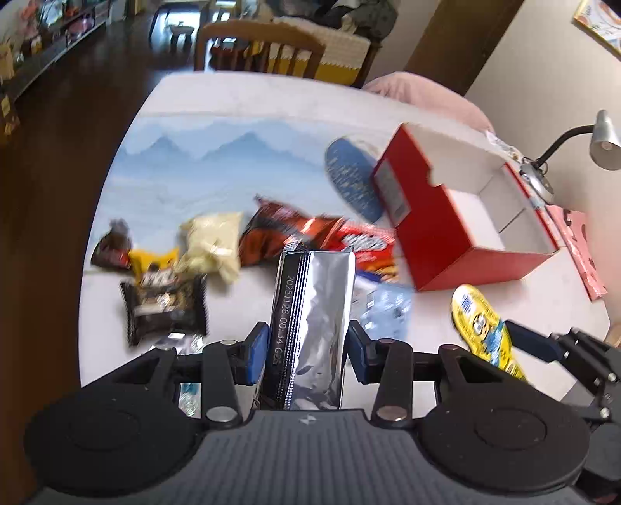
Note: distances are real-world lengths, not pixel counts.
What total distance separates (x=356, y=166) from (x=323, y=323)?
0.374 m

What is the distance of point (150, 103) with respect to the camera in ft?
1.334

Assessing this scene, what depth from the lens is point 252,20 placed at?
717mm

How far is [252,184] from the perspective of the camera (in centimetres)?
36.9

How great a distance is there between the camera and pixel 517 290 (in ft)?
1.407

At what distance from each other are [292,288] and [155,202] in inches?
10.05

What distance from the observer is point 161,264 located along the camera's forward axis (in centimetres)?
25.0

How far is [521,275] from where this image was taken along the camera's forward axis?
16.43 inches

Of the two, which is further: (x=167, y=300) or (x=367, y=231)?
(x=367, y=231)

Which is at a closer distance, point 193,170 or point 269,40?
point 193,170

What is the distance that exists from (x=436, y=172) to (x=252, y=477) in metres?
0.522

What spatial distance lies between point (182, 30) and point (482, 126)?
2.921 meters

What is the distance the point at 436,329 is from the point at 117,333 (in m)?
0.358

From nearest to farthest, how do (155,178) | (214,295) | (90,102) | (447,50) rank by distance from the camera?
(214,295) → (155,178) → (90,102) → (447,50)

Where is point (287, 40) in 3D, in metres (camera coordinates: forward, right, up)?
(0.802, -0.073, 0.762)

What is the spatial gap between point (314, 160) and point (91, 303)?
36.1 cm

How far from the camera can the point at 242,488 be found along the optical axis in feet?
0.126

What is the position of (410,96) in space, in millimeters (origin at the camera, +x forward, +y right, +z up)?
(835, 350, 552)

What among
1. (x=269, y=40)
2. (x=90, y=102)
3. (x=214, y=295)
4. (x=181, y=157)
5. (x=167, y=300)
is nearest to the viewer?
(x=167, y=300)

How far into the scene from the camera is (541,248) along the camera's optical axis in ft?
1.285

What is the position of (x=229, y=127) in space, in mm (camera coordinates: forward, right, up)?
(420, -124, 211)

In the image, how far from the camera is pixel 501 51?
87.4cm

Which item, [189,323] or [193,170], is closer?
[189,323]
